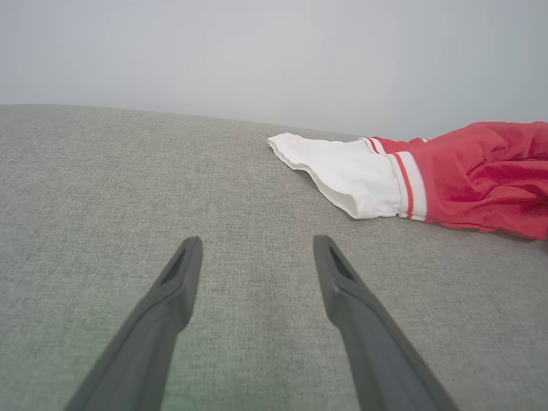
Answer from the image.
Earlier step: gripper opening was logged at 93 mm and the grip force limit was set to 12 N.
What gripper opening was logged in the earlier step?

93 mm

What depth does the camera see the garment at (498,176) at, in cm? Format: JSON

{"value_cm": 23.6}

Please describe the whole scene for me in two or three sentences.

A grey, fabric-like surface fills most of the view, with a plain pale background behind it. On the right lies a crumpled red and white cloth item with striped trim, running out of the frame. Two dark gripper fingers reach in from the bottom, with nothing held between them.

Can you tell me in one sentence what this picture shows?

A rumpled red and white piece of fabric, probably clothing, lies on a grey surface in front of two dark gripper fingers.

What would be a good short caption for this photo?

Red and white garment on a grey surface

